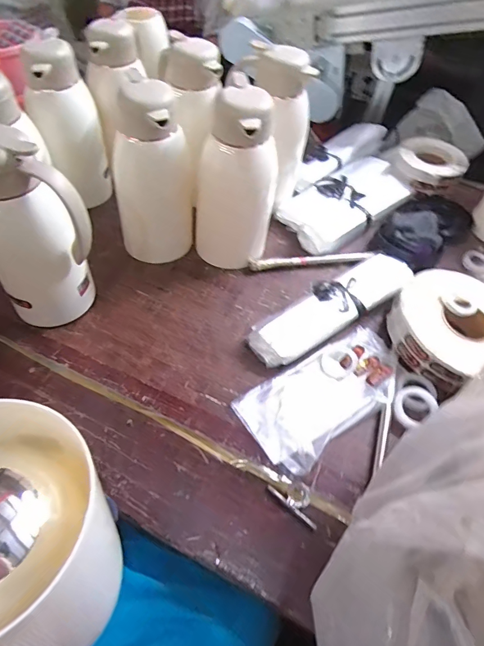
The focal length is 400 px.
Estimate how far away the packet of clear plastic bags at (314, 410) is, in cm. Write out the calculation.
Edge pixels: (260, 449), (391, 352)
Real span ≈ 24.5 cm
Span in pixels = sqrt((391 - 260)^2 + (449 - 352)^2) = 163 px
Distance = focal length * real span / span in pixels = 400 * 24.5 / 163 = 60.1 cm
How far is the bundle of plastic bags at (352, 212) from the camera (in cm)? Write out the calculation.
Edge pixels: (297, 237), (391, 170)
Real span ≈ 24.7 cm
Span in pixels = sqrt((391 - 297)^2 + (237 - 170)^2) = 115 px
Distance = focal length * real span / span in pixels = 400 * 24.7 / 115 = 85.9 cm
